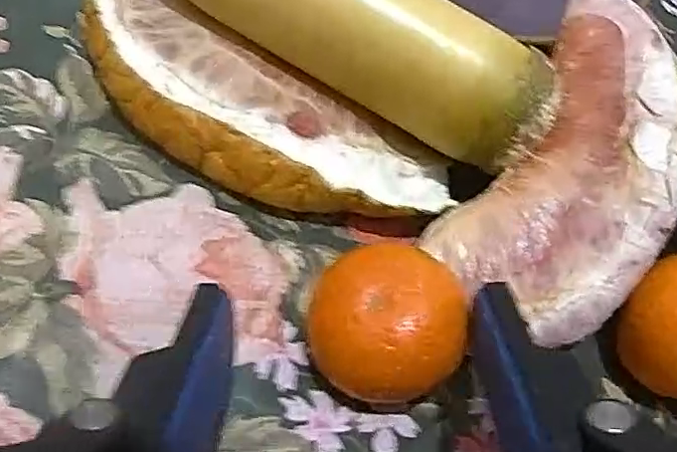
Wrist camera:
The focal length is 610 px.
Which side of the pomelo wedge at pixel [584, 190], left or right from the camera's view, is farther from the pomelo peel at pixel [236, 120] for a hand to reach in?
Right.
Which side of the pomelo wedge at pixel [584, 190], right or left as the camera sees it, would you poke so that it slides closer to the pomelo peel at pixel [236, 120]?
Right.
